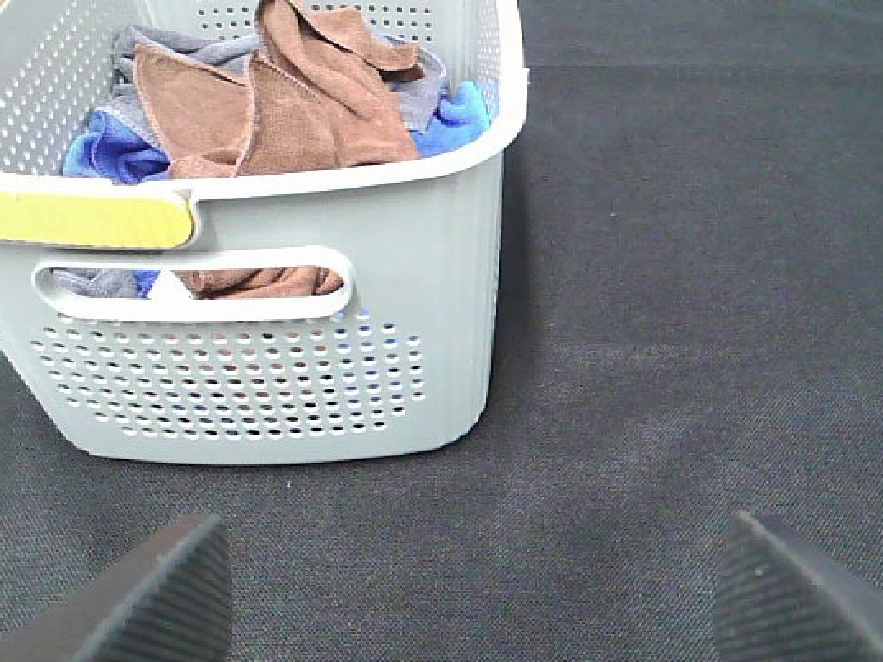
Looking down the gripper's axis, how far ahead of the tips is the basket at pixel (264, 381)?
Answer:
~23.7 cm
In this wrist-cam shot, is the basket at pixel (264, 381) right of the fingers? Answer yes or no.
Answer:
no
